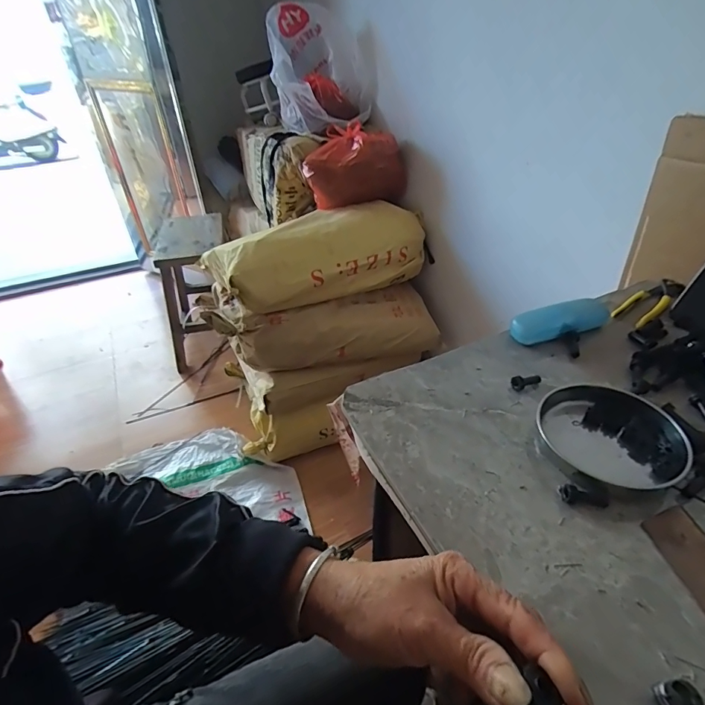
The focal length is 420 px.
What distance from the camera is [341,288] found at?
4.042ft

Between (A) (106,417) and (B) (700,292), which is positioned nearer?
(B) (700,292)

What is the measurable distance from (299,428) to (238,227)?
49.15 inches

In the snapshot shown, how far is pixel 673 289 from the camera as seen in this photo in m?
0.71

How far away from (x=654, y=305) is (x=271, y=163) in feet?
4.09

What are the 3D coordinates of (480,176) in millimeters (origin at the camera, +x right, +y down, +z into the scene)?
(477, -658, 1573)

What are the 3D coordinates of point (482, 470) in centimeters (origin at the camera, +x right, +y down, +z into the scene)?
(13.7, 12.4, 44.4)

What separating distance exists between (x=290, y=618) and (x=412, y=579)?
8.5cm

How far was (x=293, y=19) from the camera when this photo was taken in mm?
1457

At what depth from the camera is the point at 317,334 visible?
1.22 meters

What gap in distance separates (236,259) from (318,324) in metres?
0.28

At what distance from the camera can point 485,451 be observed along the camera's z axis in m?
0.47

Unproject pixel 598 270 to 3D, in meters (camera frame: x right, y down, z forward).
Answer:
(0.915, -0.306, 1.565)

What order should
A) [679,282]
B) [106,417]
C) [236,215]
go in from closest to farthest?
[679,282]
[106,417]
[236,215]

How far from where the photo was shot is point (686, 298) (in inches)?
25.62

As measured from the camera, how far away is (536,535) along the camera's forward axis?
38.7cm

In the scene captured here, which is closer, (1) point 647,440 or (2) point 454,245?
(1) point 647,440

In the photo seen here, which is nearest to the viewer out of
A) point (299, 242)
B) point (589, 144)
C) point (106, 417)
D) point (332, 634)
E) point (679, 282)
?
point (332, 634)

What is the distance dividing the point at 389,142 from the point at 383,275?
40.9cm

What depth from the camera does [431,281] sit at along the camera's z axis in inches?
71.47

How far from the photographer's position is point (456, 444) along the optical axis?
0.47 m

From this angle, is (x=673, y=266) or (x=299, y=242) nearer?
(x=673, y=266)

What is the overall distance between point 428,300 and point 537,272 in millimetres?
452
